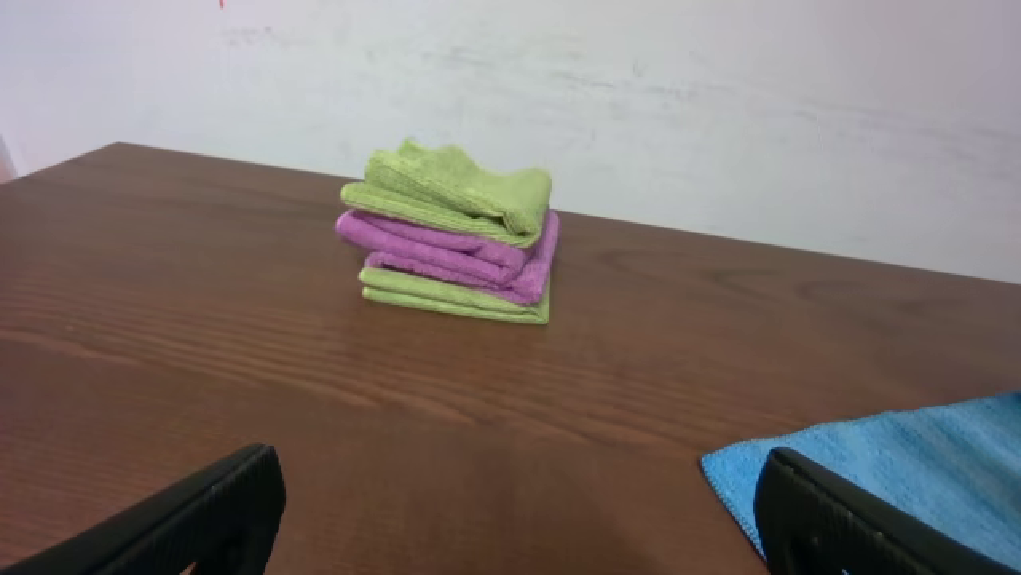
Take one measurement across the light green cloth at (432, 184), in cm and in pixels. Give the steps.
Real size ≈ 14.3 cm
Opposite edges: (367, 168), (545, 212)
Size in pixels = √((545 − 367)² + (212 − 168)²) = 183 px
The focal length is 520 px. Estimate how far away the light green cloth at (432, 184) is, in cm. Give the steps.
Distance = focal length × real size / size in pixels = 520 × 14.3 / 183 = 40.6 cm
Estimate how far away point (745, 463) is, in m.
0.323
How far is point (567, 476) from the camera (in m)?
0.300
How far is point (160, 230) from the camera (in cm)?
48.2
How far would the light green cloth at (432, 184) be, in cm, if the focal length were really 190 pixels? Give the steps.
Distance = focal length × real size / size in pixels = 190 × 14.3 / 183 = 14.8 cm
